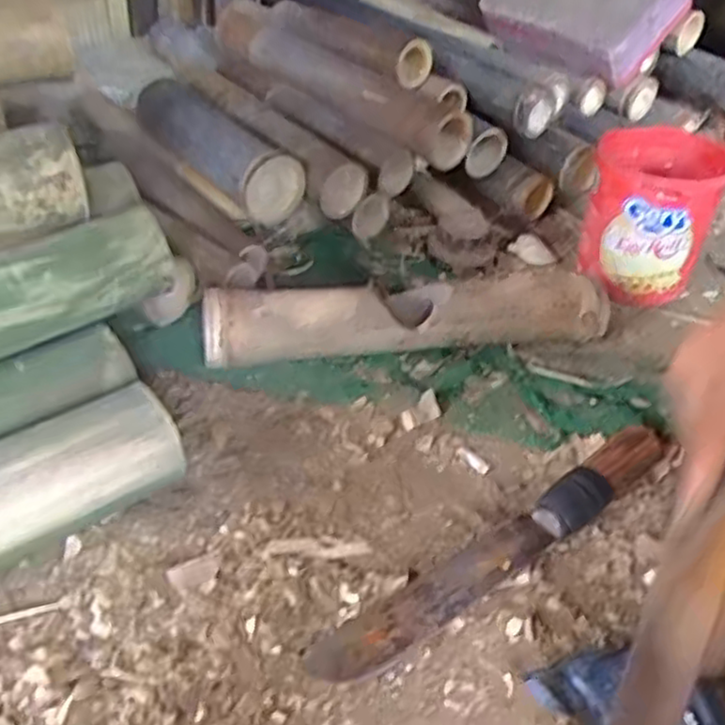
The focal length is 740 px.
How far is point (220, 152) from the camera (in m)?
0.843
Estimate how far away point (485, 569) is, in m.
0.530
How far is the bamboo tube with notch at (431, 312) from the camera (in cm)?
71.2
